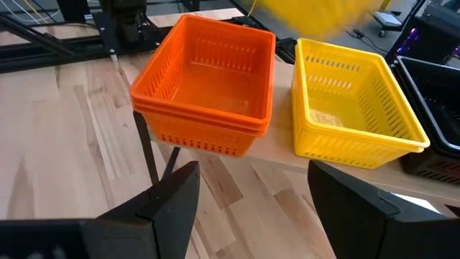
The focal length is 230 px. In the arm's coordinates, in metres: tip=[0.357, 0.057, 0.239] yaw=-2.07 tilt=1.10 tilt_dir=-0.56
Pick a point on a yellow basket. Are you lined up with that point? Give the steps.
Yellow basket: at (353, 108)
Where the gripper would land if lowered vertically: below the image
Offset right in the image: about 0.161 m
Offset up in the image: about 0.171 m
Image right, in the arm's axes = (cos(yaw), sin(yaw)) = (cos(-2.07), sin(-2.07)) = (-0.479, -0.878)
Image up, in the arm's axes = (-sin(yaw), cos(yaw)) = (0.878, -0.479)
Move = offset right * image right + offset up * image up = 0.161 * (-0.479, -0.878) + 0.171 * (0.878, -0.479) = (0.073, -0.223) m
New position = tip + move = (0.357, 0.057) + (0.073, -0.223) = (0.430, -0.166) m
Length of the move = sqrt(0.073^2 + (-0.223)^2) = 0.235 m
Lined up (within 0.02 m)? 0.235 >= 0.02, so no
